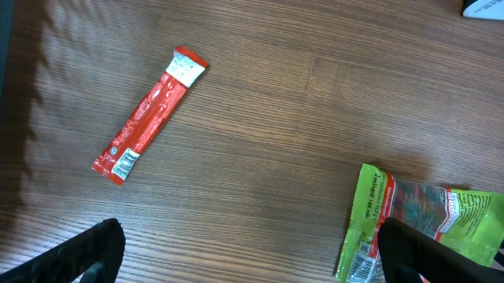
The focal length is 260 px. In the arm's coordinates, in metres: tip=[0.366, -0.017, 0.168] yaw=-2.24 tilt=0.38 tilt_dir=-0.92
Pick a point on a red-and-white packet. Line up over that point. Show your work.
Red-and-white packet: at (113, 164)
Where the gripper would land: (235, 159)
Error right in the picture ≈ -0.122 m
Error up in the picture ≈ -0.004 m
Picture right, in the arm's axes = (cos(yaw), sin(yaw)) = (cos(-2.24), sin(-2.24)) = (-0.620, -0.784)
Picture up, in the arm's axes = (-sin(yaw), cos(yaw)) = (0.784, -0.620)
Move = error right × picture right + error up × picture up = -0.122 × (-0.620, -0.784) + (-0.004) × (0.784, -0.620) = (0.073, 0.098) m
Goal = tip + move = (0.366, -0.017) + (0.073, 0.098) = (0.439, 0.081) m
Distance to move = √(0.073² + 0.098²) = 0.122 m
Already lined up (within 0.02 m)? 0.122 ≥ 0.02, so no
